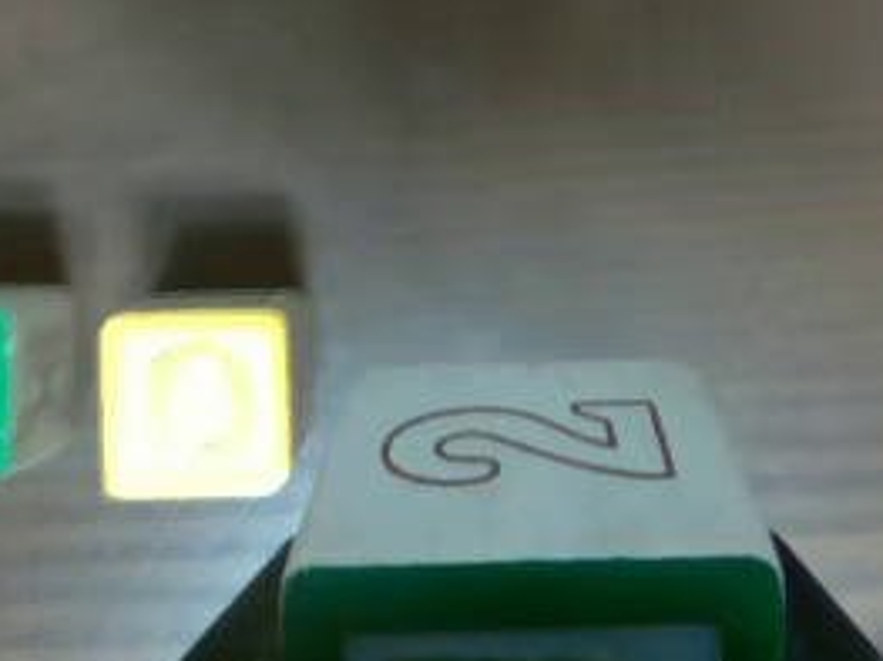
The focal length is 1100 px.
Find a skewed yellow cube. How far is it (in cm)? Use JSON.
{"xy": [189, 360], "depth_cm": 17.7}
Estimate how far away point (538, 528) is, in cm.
7.2
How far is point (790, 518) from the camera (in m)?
0.22
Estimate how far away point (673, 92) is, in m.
0.21
